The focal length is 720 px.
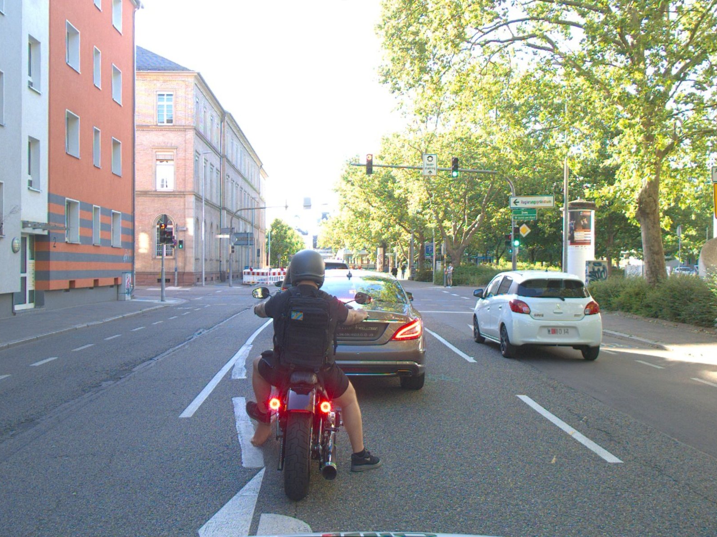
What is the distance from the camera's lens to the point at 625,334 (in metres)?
17.1

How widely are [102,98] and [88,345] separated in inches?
596

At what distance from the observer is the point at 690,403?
850 cm

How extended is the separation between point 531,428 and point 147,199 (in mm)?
44146

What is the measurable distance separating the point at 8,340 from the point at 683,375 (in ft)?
40.1

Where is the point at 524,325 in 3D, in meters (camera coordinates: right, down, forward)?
(2.68, 0.88, 11.74)

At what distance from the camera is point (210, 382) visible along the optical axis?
9.42 metres

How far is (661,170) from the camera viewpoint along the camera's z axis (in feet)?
78.0

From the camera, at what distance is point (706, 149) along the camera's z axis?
889 inches

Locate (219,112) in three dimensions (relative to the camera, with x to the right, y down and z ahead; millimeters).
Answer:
(-11306, -12136, 58434)

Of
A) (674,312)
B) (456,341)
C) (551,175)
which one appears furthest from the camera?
(551,175)

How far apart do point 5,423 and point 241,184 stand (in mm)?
65976

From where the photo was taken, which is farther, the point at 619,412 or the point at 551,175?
the point at 551,175

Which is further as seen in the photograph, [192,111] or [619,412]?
[192,111]

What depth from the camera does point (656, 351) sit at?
13.9 metres

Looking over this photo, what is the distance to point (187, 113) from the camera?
157 ft

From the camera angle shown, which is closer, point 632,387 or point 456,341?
point 632,387

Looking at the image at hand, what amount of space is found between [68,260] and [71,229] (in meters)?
1.56

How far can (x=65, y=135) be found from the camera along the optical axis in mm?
22907

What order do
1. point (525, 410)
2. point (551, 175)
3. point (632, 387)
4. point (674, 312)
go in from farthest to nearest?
point (551, 175) > point (674, 312) > point (632, 387) > point (525, 410)

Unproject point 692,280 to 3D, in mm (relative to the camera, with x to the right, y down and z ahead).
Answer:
(8417, 301, 18477)

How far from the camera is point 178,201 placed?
48.0m

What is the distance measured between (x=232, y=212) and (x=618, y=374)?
2217 inches
